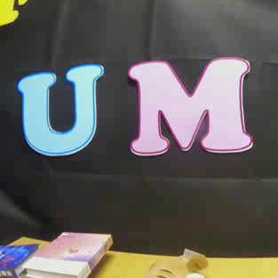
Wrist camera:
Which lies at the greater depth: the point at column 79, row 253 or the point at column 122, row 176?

the point at column 122, row 176

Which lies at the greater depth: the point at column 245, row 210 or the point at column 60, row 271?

the point at column 245, row 210

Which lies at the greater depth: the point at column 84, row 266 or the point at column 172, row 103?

the point at column 172, row 103

